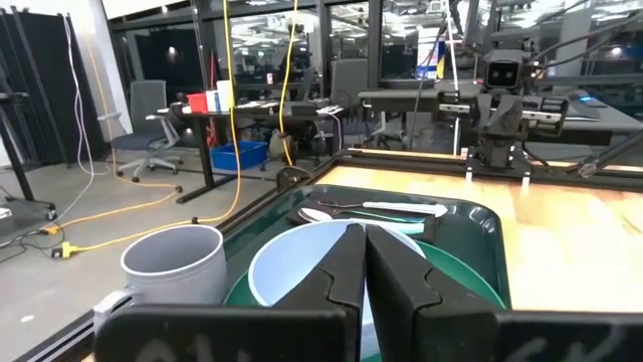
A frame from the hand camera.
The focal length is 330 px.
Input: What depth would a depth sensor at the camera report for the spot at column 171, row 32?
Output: Roughly 4.06 m.
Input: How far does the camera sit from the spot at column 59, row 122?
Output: It's roughly 3.78 m from the lens.
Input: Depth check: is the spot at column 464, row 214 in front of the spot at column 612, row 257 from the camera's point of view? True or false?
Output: False.
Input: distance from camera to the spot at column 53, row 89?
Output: About 3.71 m from the camera.
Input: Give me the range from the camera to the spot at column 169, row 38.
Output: I'd say 4.09 m.
